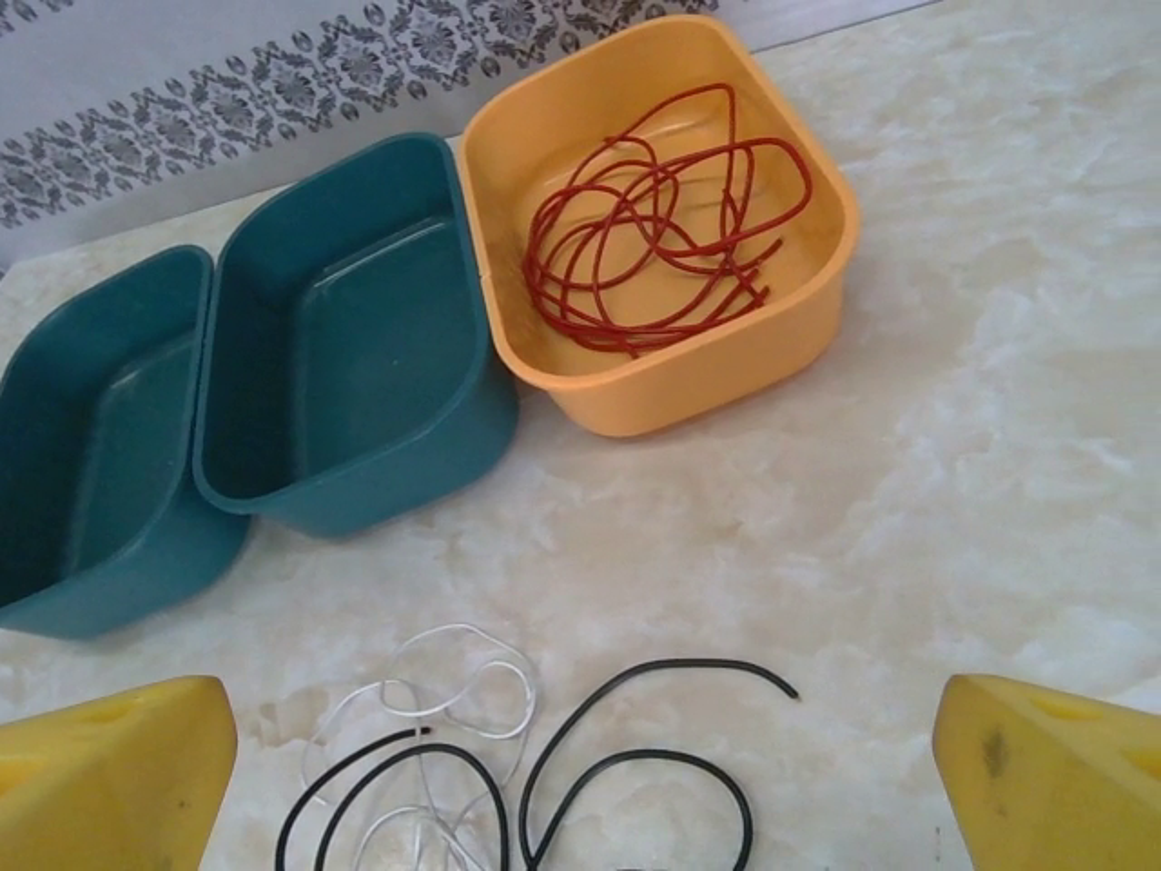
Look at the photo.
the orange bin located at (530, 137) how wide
Roughly 16.4 cm.
